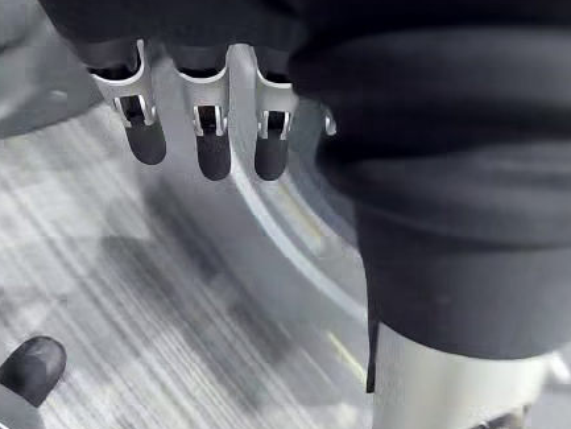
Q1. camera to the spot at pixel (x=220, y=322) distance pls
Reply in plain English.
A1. Maybe 603 millimetres.

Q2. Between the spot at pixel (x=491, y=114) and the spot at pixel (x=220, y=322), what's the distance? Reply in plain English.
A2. Around 591 millimetres.

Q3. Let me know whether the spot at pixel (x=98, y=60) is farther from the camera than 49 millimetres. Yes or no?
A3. yes

